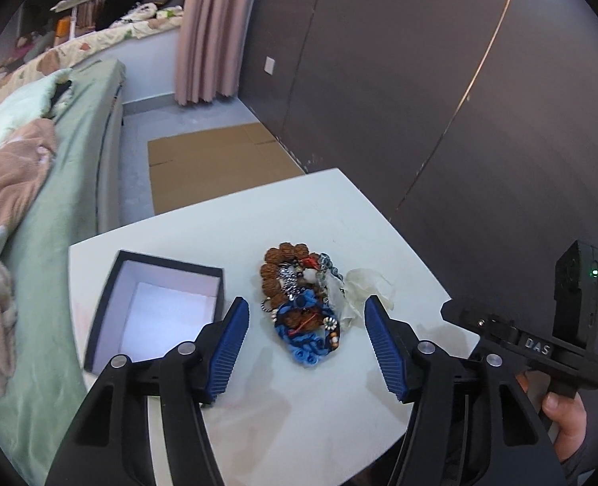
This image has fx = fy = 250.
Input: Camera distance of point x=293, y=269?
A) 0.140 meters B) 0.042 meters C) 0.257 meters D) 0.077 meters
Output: C)
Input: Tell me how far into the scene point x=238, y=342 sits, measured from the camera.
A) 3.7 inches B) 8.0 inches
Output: A)
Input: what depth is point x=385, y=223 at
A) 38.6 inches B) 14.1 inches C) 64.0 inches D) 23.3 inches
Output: B)
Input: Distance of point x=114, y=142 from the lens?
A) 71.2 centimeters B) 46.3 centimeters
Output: A)
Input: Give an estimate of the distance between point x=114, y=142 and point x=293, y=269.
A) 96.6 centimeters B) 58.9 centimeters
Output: A)
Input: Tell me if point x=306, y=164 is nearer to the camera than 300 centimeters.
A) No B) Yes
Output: B)
